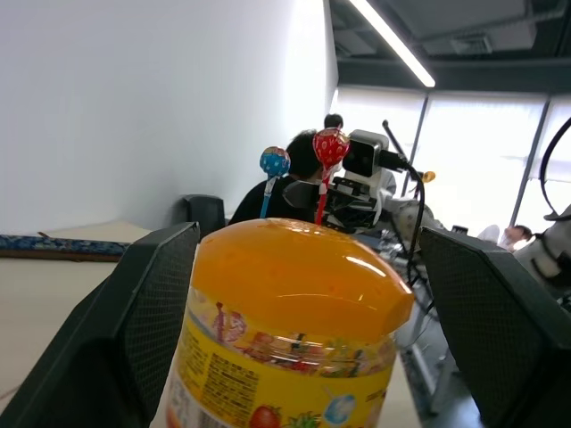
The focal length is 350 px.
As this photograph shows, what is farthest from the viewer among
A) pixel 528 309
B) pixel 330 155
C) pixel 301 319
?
pixel 330 155

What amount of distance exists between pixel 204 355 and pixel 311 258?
7.4 centimetres

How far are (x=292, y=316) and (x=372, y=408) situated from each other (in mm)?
73

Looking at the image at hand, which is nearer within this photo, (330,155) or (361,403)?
(361,403)

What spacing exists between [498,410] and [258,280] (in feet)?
0.391

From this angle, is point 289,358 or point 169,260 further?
point 289,358

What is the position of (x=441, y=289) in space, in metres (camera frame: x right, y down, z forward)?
(0.040, 0.019, 0.090)

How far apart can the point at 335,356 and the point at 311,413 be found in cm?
3.1

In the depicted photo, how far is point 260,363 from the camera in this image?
0.558 ft

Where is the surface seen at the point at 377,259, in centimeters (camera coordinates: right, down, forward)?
(5.4, 2.5, 20.5)

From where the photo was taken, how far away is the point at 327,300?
168 millimetres

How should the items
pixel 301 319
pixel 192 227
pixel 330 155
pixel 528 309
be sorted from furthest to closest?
pixel 330 155
pixel 301 319
pixel 192 227
pixel 528 309

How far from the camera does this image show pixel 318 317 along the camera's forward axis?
0.550 ft

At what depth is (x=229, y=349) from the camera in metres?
0.174

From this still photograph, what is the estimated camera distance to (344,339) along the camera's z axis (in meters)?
0.170

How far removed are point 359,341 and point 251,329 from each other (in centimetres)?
5.3

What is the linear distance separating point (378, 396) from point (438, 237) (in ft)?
0.430

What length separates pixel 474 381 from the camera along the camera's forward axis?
0.073 meters

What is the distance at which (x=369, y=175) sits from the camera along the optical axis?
0.423 meters

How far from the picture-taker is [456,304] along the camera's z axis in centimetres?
8.1

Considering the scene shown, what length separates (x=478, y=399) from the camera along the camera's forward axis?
0.237 ft

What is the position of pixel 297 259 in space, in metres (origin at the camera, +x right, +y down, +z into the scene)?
(0.006, 0.022, 0.179)
